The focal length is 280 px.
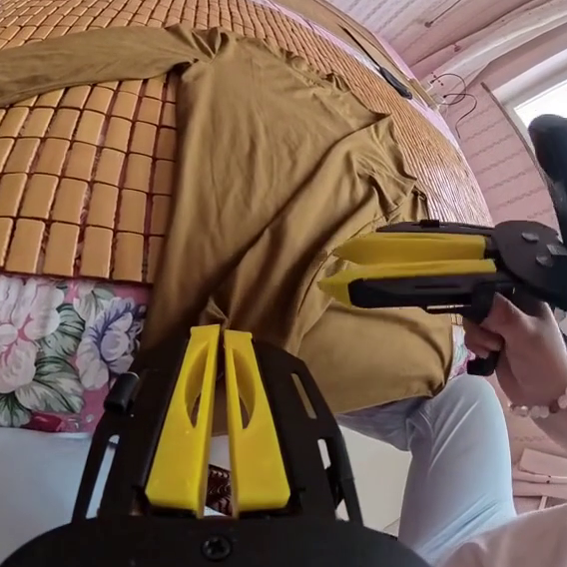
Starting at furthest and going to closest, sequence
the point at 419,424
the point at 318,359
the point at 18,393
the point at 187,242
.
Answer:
the point at 419,424 > the point at 318,359 > the point at 187,242 > the point at 18,393

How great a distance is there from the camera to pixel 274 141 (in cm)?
32.2

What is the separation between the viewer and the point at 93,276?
6.43 inches

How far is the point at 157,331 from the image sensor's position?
0.178 meters

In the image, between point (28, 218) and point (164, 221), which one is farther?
point (164, 221)

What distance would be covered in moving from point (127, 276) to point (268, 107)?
31.0 centimetres

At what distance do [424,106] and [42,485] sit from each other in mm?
1660

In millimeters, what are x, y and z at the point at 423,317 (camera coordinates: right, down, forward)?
(203, 43, 383)

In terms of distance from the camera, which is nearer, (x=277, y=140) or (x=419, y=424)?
(x=277, y=140)

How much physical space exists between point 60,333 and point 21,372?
0.129 ft

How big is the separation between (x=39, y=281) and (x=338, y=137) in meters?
0.455

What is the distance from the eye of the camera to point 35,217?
145 millimetres

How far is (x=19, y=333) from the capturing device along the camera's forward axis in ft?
0.411

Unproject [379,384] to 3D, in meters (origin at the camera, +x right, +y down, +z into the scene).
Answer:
(0.124, 0.121, 0.329)

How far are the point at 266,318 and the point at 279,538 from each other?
191mm

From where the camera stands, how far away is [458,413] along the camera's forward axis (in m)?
0.426

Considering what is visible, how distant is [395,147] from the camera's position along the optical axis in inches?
21.44

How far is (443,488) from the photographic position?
313mm

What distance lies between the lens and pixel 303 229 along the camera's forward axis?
28.7 centimetres

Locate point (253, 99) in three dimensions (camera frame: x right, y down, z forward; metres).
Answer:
(-0.030, -0.252, 0.343)

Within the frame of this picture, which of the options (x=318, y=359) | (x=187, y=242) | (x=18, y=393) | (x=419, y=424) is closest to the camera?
(x=18, y=393)

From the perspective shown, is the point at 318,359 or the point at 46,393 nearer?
the point at 46,393

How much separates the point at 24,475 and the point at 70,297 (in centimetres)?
13.5
